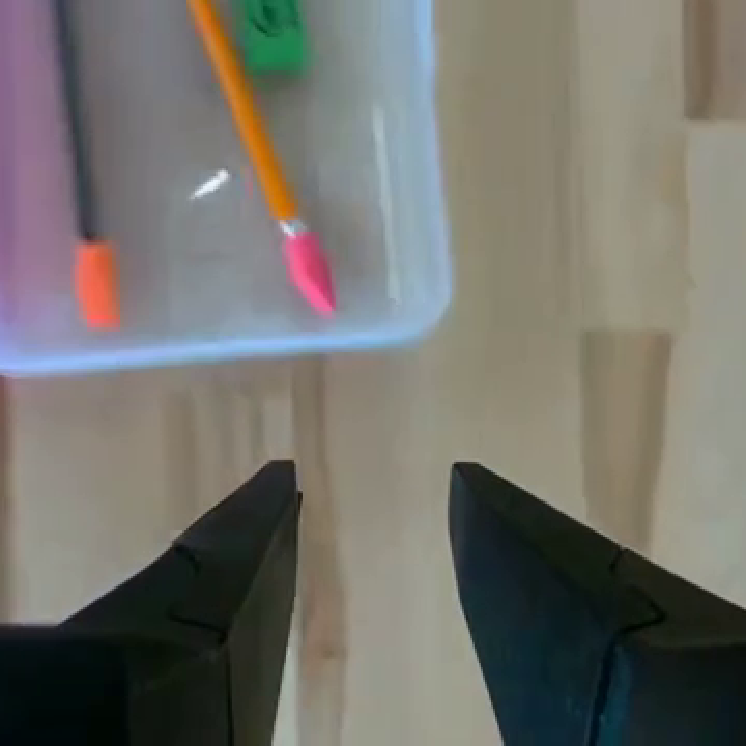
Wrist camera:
### What forward advance puts the fingertips level with the orange pencil at (253,141) in millimeters?
120

### gripper-frame offset to the thin black pencil at (77,168) in millimeters? Use signs: + is right and up and forward.
-86, 46, 118

### Where does the orange pencil at (253,141) sit laterally compared with the fingertips in millimeters? Positive means right.
-32

### How far do you have to raise or lower the gripper, in its own frame, to point straight at the orange pencil at (253,141) in millimeters? Use signs: + is up.
54

